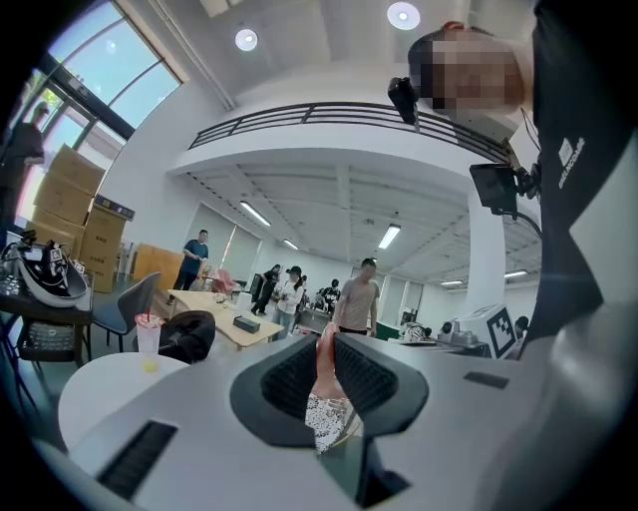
As seen in the photo, which lies farther from the camera: the spot @ (326,360) or the spot at pixel (260,325)? Reply in plain English.
That's the spot at pixel (260,325).
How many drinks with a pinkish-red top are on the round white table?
Just one.
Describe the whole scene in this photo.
A wide fisheye view shows a bright white indoor workspace with a curved balcony railing above and large windows on the left. Several people are standing around the room among tables, chairs and stacked cardboard boxes. A dark two-jawed gripper is in the foreground, and a person with a blurred face leans in at the upper right.
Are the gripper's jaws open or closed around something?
The jaws are slightly open, with a pinkish item visible between them.
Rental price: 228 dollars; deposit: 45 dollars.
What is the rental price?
228 dollars
